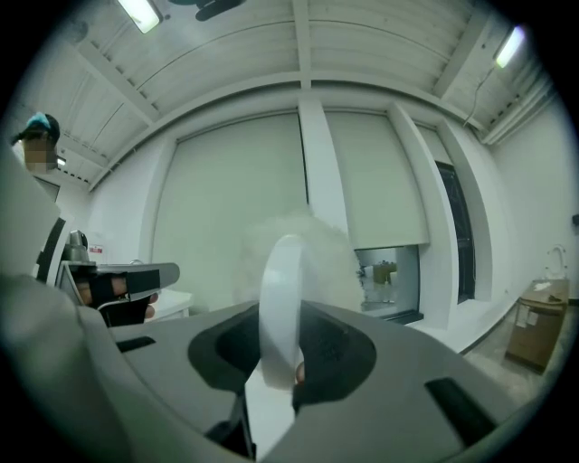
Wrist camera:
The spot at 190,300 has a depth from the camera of 72.5 cm.
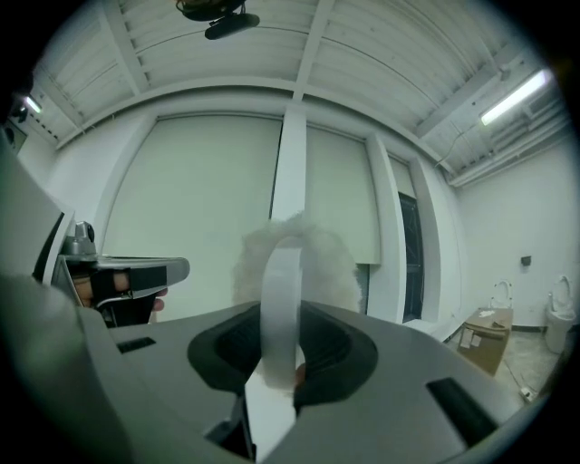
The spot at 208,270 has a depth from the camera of 74.7 cm.
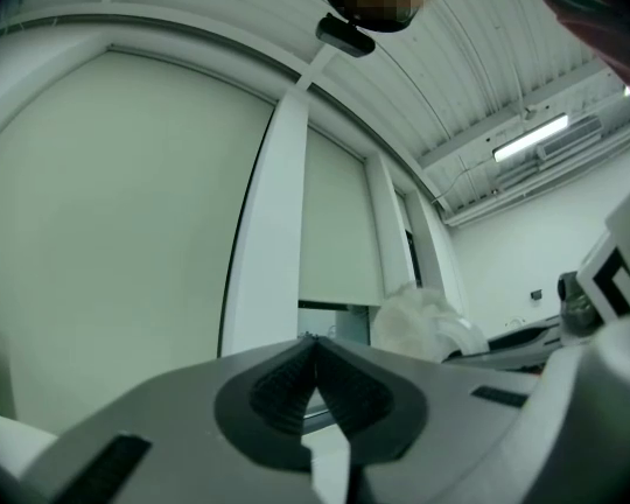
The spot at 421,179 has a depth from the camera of 199.3 cm.
